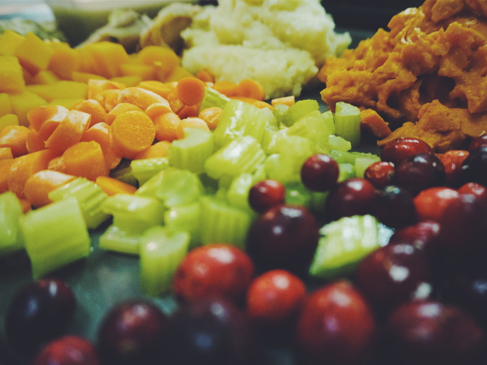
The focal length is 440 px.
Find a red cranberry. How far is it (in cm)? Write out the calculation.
Position in the image: (403, 150)
Opposite edges: (380, 154), (428, 144)
Size in the image = sqrt((428 - 380)**2 + (154 - 144)**2) = 49 px
Physical size ~ 1.4 cm
Depth = focal length * physical size / size in the image = 440 * 1.4 / 49 = 12.6 cm
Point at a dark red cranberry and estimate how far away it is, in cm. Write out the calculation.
Position in the image: (39, 314)
Opposite edges: (10, 344), (66, 284)
Size in the image = sqrt((66 - 10)**2 + (344 - 284)**2) = 82 px
Physical size ~ 1.6 cm
Depth = focal length * physical size / size in the image = 440 * 1.6 / 82 = 8.6 cm
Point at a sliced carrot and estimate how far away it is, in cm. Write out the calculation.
Position in the image: (27, 169)
Opposite edges: (0, 189), (51, 150)
Size in the image = sqrt((51 - 0)**2 + (189 - 150)**2) = 64 px
Physical size ~ 1.9 cm
Depth = focal length * physical size / size in the image = 440 * 1.9 / 64 = 13.1 cm
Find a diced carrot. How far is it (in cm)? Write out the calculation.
Position in the image: (44, 185)
Opposite edges: (26, 198), (66, 174)
Size in the image = sqrt((66 - 26)**2 + (198 - 174)**2) = 47 px
Physical size ~ 1.3 cm
Depth = focal length * physical size / size in the image = 440 * 1.3 / 47 = 12.2 cm
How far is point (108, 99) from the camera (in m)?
0.160
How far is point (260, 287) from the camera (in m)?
0.085
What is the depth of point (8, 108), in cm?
15.7
